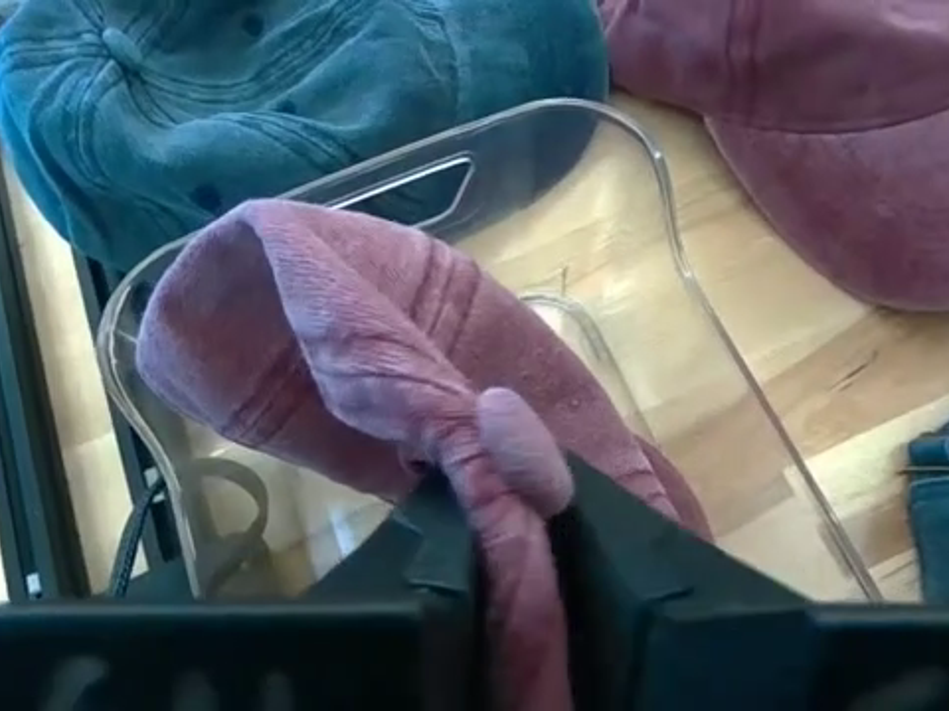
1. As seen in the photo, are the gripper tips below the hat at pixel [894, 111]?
Yes.
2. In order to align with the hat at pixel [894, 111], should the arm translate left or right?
For the hat at pixel [894, 111], it's right.
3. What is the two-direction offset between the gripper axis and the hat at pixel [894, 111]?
The gripper should go 156 mm right and 63 mm up.
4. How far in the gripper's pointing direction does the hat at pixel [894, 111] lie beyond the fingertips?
About 166 mm along the axis.
